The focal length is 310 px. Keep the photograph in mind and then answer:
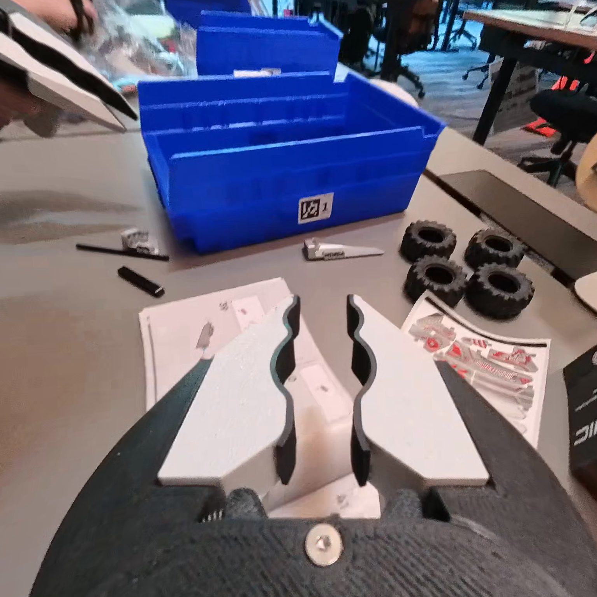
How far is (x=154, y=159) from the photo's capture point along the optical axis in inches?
14.90

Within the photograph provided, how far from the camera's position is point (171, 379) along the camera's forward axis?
0.23m

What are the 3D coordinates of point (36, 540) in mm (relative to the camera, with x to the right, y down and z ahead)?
(-138, 131, 169)

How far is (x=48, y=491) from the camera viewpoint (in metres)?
0.18

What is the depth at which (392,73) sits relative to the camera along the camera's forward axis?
3394 mm

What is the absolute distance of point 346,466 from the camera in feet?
0.59

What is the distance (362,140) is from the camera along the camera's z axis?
311 mm

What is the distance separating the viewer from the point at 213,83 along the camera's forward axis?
0.42 meters

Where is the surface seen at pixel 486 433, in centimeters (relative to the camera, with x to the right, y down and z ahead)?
(4.4, 3.1, 6.6)

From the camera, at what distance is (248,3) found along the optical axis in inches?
47.99

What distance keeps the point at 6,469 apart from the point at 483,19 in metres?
2.36

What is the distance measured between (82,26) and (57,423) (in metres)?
0.75

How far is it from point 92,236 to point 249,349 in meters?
0.34

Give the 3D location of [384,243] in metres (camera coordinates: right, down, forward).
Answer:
(0.103, -0.060, 0.362)

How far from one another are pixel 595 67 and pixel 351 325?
192.8 centimetres

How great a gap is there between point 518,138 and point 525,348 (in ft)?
10.86

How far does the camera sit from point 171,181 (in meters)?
0.27

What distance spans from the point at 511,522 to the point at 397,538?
0.02 meters
